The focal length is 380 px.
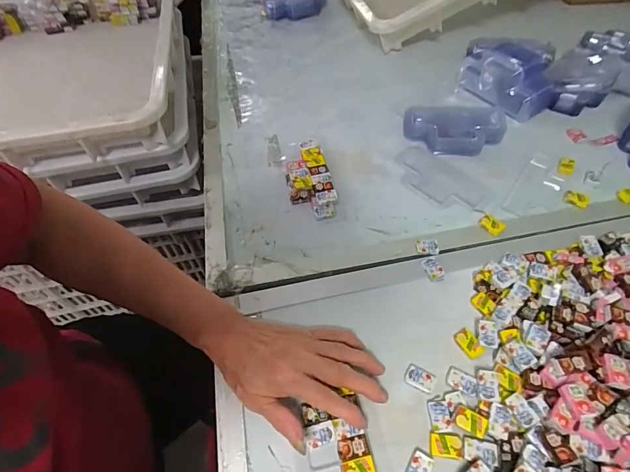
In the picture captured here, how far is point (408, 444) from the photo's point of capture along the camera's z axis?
1.092ft

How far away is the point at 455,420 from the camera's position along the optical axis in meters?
0.330

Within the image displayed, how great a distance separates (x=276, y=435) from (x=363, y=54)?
2.150ft

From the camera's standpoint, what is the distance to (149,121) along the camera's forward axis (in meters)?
0.516

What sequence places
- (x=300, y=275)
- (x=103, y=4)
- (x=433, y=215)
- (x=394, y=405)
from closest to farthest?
(x=394, y=405) < (x=300, y=275) < (x=433, y=215) < (x=103, y=4)

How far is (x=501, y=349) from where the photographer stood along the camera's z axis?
36.8cm

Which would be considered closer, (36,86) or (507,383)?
(507,383)

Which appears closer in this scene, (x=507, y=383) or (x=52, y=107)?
(x=507, y=383)

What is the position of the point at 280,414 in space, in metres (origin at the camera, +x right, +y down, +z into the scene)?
(-0.029, 0.147, 0.320)

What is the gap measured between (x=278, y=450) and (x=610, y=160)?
56.9cm

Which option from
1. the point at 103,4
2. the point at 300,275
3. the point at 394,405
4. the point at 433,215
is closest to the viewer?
the point at 394,405

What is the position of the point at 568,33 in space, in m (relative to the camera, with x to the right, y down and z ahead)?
(0.535, -0.430, 0.794)

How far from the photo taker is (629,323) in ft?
1.138

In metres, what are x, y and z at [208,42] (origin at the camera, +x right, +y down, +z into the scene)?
(-0.216, -0.392, 0.766)

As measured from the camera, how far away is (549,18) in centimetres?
80.4

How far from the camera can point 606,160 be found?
20.87 inches

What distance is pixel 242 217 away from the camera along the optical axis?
0.497 metres

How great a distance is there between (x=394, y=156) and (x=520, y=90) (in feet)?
0.744

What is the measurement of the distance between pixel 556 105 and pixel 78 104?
2.859 ft

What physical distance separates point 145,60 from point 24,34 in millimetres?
251

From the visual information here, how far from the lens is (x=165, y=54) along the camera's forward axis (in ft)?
2.111

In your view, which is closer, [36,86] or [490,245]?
[490,245]

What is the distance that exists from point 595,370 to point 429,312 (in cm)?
14.7
